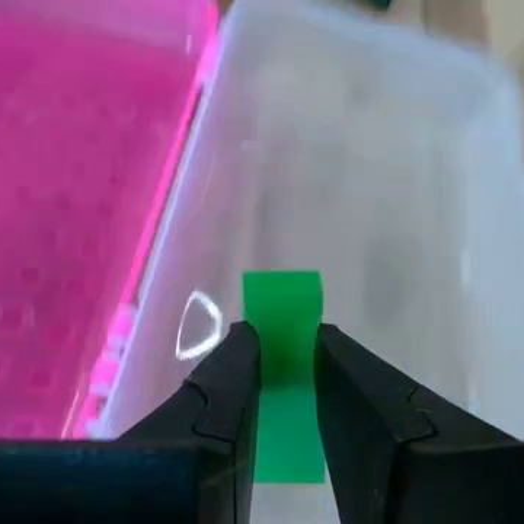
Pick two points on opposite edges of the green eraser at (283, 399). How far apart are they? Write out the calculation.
Real span ≈ 4.5 cm
Opposite edges: (282, 271), (284, 482)
Span in the image = √((284 - 282)² + (482 - 271)²) = 211 px
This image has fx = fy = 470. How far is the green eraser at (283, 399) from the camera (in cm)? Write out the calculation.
Depth = focal length · real span / span in the image = 470 · 4.5 / 211 = 10.0 cm
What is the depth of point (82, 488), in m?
0.04
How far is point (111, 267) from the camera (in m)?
0.18
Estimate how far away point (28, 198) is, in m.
0.19
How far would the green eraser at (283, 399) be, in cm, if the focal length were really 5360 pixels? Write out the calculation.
Depth = focal length · real span / span in the image = 5360 · 4.5 / 211 = 114.3 cm
